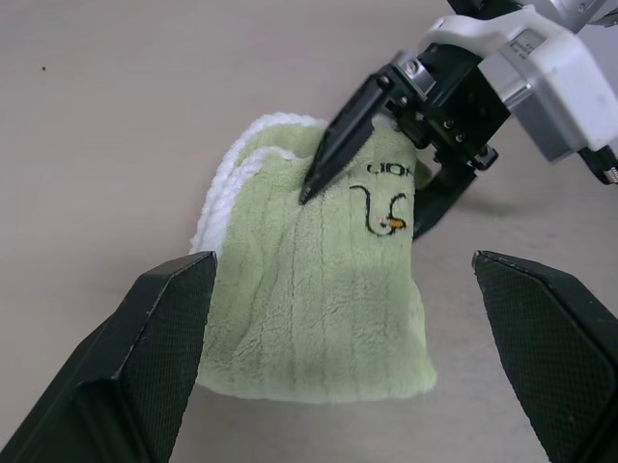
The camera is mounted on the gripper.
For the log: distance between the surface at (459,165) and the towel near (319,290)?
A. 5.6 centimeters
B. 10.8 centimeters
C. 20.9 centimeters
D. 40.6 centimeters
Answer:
B. 10.8 centimeters
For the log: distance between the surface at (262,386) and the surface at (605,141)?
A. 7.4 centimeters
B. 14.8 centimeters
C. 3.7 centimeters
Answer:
B. 14.8 centimeters
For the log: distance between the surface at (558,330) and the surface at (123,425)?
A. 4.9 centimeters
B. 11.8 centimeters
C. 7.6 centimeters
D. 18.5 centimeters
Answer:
C. 7.6 centimeters
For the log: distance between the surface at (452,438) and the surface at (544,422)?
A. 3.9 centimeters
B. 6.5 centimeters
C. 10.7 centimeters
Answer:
C. 10.7 centimeters
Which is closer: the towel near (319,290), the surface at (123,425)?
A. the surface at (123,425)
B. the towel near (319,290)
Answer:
A. the surface at (123,425)
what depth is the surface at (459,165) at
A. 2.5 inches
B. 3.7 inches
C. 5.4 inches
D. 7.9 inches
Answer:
D. 7.9 inches
